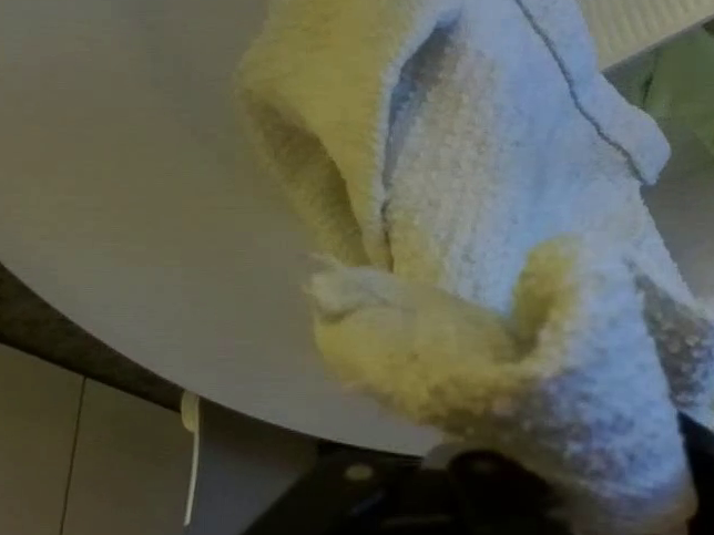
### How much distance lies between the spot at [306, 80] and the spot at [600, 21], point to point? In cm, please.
about 31.1 cm

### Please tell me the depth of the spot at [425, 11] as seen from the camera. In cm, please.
about 16.2 cm

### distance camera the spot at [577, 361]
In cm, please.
about 11.4 cm

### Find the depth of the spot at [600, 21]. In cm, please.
about 42.8 cm

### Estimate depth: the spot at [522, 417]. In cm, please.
about 11.7 cm

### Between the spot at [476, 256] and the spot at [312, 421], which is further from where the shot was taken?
the spot at [312, 421]

